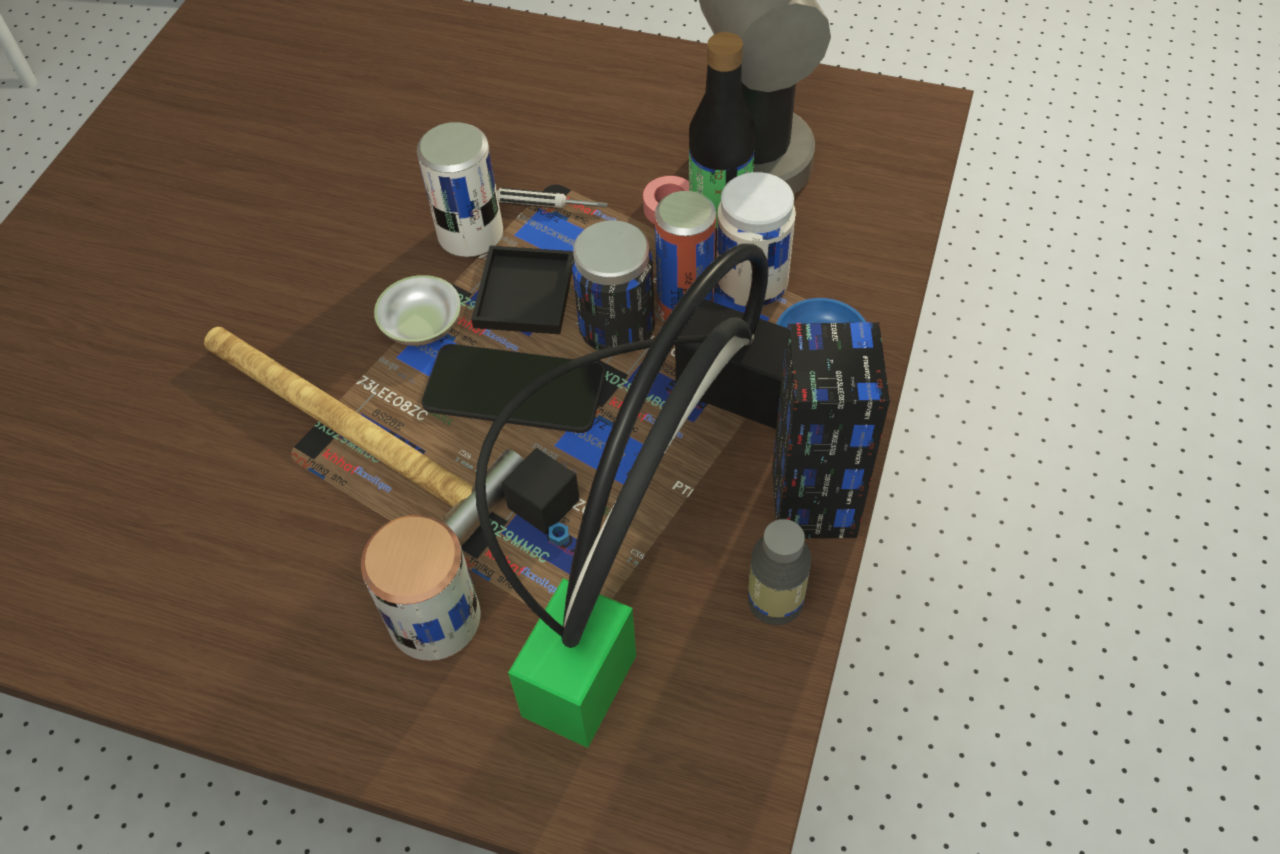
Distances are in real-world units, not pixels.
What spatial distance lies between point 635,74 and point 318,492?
60.5cm

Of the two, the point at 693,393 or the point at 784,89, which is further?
the point at 784,89

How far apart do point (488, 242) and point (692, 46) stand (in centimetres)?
37.3

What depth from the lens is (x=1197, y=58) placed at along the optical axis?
7.559 feet

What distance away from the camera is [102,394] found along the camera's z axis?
3.670 ft

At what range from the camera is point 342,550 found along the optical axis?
1.02 m

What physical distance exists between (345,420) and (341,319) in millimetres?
141

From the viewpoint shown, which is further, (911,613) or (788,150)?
(911,613)

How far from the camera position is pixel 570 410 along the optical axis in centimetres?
108.1

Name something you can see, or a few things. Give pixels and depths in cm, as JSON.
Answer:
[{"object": "jar", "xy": [761, 224], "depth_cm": 105.7}, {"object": "screwdriver", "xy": [540, 199], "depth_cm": 122.5}]

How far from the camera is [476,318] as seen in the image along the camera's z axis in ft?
3.73

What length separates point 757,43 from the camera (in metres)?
1.07

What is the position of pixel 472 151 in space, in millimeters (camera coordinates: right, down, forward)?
(-154, -253, 1109)

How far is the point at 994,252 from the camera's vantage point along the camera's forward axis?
6.706ft

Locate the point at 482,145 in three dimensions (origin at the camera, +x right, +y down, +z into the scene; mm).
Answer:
(-145, -260, 1114)

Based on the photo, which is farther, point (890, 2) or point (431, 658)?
point (890, 2)

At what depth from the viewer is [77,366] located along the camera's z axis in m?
1.14

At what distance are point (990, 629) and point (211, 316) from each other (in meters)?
1.09
